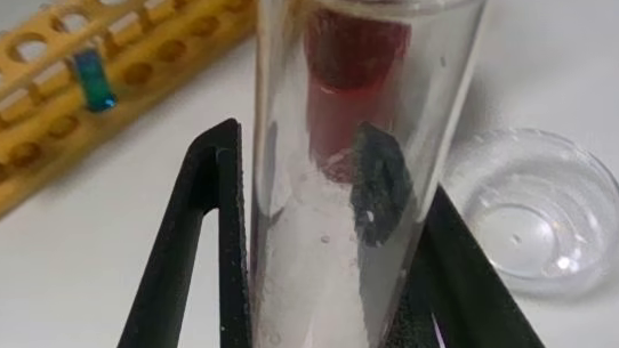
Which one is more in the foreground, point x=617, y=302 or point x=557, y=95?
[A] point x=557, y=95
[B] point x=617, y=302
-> B
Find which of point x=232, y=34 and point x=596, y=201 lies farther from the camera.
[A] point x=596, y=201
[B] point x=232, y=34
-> B
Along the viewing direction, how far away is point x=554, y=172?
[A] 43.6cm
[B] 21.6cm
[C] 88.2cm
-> A
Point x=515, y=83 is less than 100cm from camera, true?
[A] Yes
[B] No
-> A
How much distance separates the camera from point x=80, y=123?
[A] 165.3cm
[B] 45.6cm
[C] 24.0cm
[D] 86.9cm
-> B
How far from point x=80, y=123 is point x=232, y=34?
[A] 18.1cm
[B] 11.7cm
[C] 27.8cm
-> B
